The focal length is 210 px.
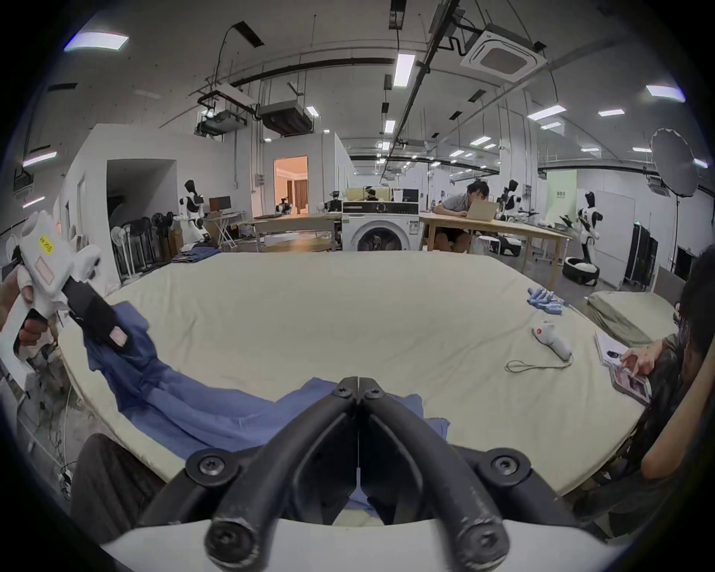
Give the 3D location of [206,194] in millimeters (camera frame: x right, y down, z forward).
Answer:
(-3981, -2405, 4311)

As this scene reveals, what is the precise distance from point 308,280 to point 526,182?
7.16 m

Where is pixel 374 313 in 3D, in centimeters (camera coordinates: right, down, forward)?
(4.0, 6.7, 50.9)

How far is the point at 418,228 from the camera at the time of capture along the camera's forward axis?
5.036ft

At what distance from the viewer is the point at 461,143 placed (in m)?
6.26

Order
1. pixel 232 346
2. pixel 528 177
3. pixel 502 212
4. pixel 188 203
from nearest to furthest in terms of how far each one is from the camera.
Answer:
1. pixel 232 346
2. pixel 188 203
3. pixel 502 212
4. pixel 528 177

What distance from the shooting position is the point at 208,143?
155.00 inches

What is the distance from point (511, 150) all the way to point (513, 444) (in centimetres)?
737.4

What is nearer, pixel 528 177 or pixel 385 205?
pixel 385 205

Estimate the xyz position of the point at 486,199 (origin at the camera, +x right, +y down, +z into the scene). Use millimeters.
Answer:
(1325, -893, 1799)

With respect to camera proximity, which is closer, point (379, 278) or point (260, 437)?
point (260, 437)

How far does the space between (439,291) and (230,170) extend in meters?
6.85

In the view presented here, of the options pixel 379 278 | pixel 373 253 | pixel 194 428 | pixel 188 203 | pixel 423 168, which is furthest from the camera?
pixel 423 168

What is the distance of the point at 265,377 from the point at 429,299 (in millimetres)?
462

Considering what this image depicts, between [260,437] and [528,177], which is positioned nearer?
[260,437]

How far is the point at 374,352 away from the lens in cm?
37.6

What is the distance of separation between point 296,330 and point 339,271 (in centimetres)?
41.5

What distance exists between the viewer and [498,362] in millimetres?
322

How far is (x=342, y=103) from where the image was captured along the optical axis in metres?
5.78

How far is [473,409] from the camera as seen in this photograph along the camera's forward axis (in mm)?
240

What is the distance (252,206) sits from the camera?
547.7cm

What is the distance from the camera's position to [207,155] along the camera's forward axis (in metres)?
4.02

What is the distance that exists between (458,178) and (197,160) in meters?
8.41
